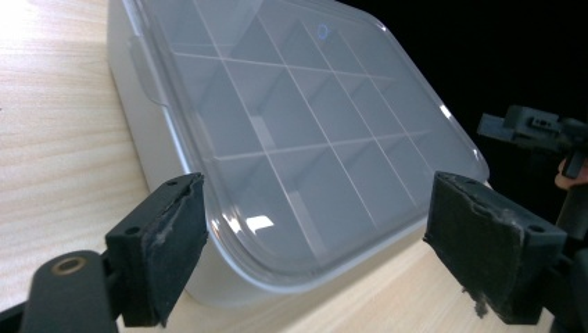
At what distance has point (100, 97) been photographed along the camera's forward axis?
209mm

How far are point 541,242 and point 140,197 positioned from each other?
196 mm

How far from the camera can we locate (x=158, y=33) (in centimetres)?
15.2

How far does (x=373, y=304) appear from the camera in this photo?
249 mm

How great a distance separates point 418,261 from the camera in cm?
31.0

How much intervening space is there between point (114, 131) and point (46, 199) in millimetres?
60

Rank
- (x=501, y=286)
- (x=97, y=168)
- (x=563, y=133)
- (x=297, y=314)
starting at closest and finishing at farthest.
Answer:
(x=501, y=286)
(x=97, y=168)
(x=297, y=314)
(x=563, y=133)

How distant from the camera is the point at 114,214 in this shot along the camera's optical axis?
6.94 inches

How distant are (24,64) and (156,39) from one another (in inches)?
4.42

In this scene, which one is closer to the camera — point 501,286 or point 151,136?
point 501,286

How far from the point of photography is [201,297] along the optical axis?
166 mm

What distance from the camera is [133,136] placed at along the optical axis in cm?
19.9

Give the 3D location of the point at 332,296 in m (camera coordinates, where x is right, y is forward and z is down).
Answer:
(0.029, 0.230, 0.099)

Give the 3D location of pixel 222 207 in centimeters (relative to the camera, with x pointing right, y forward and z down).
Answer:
(-2.9, 12.3, 1.7)

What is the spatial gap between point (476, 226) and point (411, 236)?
0.270 meters

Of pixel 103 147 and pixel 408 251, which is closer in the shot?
pixel 103 147

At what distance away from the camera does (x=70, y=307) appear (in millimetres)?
47
